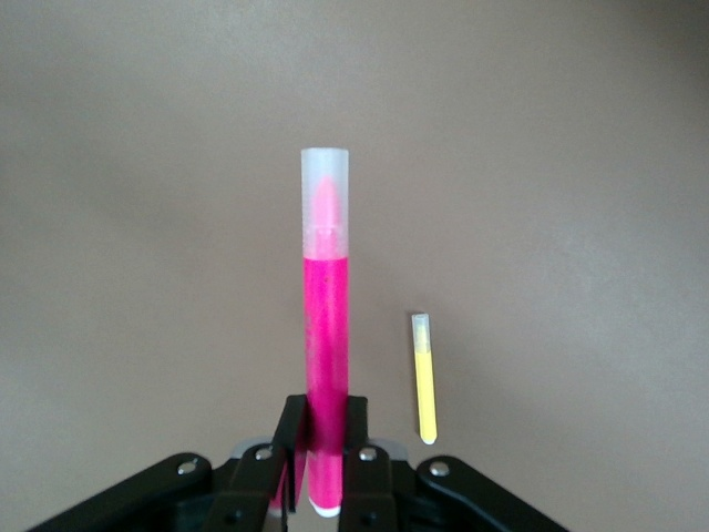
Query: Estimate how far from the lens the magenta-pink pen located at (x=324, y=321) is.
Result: 14.2 centimeters
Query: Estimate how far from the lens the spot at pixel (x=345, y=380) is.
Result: 15.0 centimeters
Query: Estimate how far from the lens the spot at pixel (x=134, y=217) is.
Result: 38.5 centimeters
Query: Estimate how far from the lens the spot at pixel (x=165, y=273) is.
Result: 39.5 centimeters
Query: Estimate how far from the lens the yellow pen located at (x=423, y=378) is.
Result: 40.5 centimeters
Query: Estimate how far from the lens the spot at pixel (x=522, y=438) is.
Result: 42.9 centimeters
